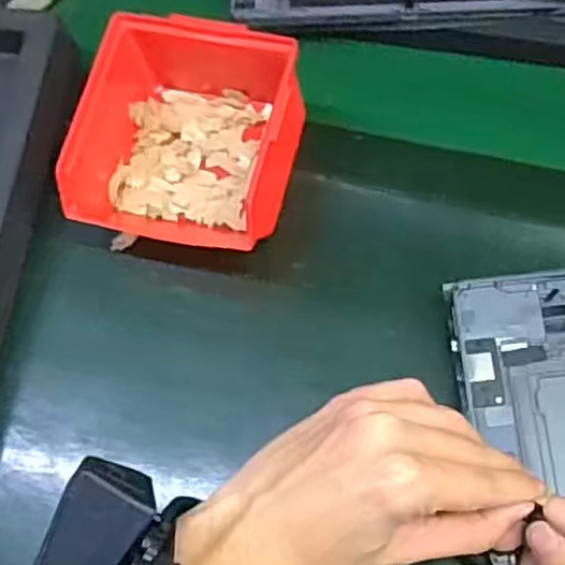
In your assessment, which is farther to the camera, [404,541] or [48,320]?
[48,320]

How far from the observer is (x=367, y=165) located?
0.51 metres

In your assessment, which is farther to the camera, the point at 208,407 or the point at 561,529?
the point at 208,407

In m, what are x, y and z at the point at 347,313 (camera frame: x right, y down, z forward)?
(0.042, 0.020, 0.469)

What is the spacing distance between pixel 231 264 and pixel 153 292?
0.05 m

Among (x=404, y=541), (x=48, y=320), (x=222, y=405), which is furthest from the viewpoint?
(x=48, y=320)

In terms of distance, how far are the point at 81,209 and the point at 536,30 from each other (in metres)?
0.33

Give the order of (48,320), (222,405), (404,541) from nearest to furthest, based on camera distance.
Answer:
(404,541) < (222,405) < (48,320)

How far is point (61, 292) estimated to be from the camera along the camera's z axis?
50.8 centimetres

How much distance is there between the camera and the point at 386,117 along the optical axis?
52.5 centimetres

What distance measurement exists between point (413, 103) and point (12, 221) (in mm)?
272

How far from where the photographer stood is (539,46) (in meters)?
0.53

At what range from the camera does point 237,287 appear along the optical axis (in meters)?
0.49

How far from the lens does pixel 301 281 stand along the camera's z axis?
48.3 cm

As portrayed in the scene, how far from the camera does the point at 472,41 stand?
0.54 meters

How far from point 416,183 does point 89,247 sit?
0.22 meters

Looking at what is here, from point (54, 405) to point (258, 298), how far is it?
138 mm

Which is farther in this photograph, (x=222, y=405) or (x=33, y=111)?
(x=33, y=111)

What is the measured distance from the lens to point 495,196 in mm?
483

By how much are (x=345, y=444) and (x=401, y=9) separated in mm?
365

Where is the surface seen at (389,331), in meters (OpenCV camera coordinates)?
(0.067, 0.031, 0.457)

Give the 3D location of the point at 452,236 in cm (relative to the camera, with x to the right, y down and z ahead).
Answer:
(11.0, -2.9, 47.0)

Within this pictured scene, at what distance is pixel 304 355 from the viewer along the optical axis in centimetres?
46.2
